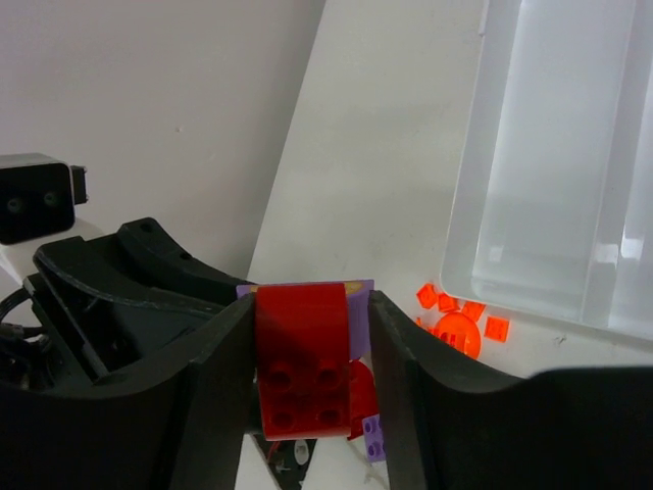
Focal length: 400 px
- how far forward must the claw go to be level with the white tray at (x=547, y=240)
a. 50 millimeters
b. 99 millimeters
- b
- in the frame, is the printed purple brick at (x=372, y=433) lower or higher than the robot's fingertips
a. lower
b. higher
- a
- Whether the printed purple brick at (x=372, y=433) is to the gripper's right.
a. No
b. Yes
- b
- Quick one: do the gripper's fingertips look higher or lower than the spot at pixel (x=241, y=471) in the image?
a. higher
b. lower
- a
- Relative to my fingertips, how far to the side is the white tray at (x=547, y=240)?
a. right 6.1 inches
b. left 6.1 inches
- a
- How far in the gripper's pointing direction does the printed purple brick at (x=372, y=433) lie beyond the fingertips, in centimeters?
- 0.6 centimeters
